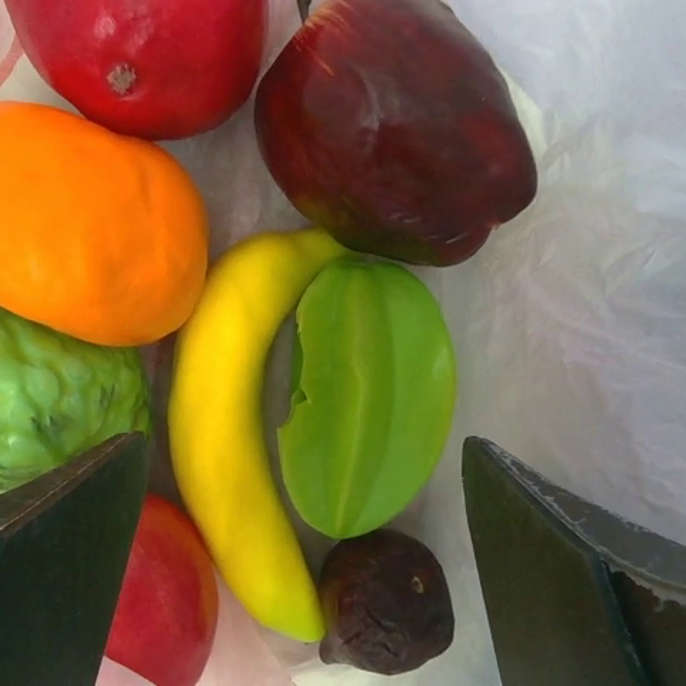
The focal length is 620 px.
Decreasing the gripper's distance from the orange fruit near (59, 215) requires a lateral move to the left.
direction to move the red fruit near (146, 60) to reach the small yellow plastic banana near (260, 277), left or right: right
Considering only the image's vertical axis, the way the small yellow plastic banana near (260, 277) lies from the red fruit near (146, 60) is down.
